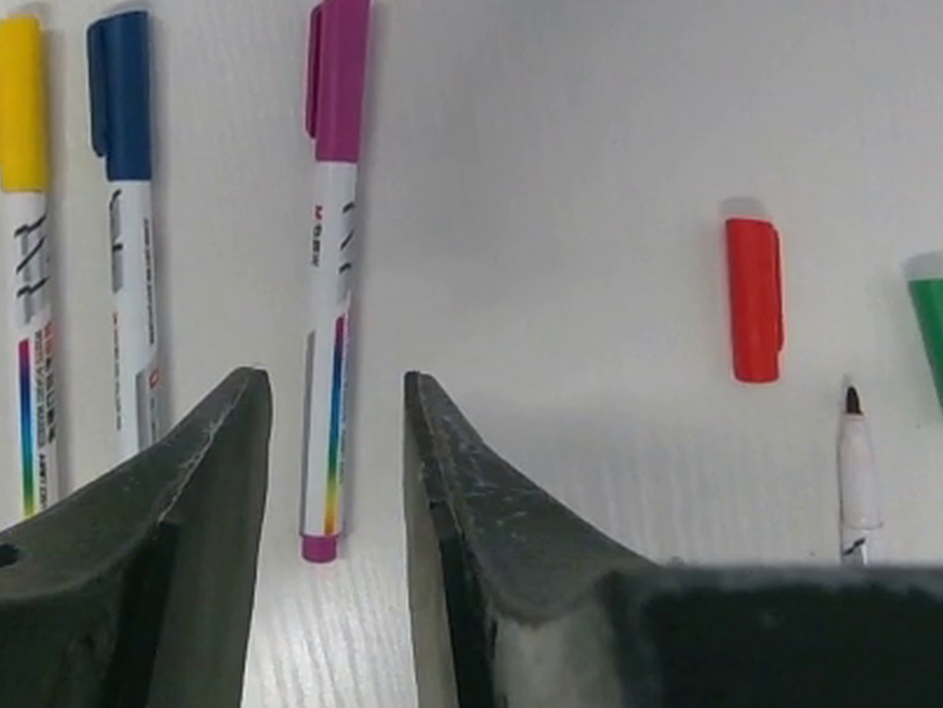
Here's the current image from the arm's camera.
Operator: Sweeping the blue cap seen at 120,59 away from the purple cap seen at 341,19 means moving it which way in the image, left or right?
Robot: left
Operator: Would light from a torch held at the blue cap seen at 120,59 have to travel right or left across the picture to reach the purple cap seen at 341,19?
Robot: right
